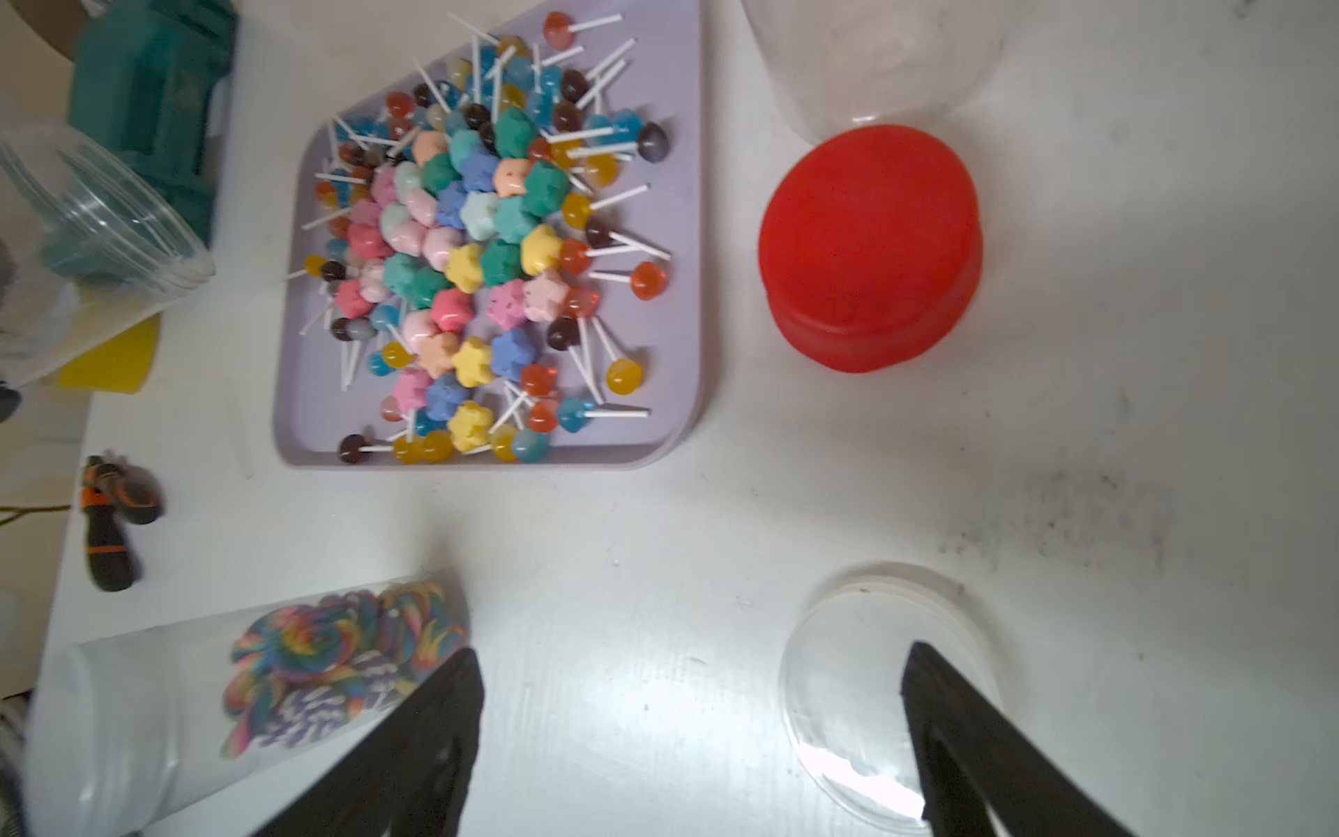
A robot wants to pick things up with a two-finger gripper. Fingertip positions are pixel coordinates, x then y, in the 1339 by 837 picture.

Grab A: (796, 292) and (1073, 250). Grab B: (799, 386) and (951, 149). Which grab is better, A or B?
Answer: B

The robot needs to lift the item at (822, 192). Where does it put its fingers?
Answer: [[743, 294], [1011, 229]]

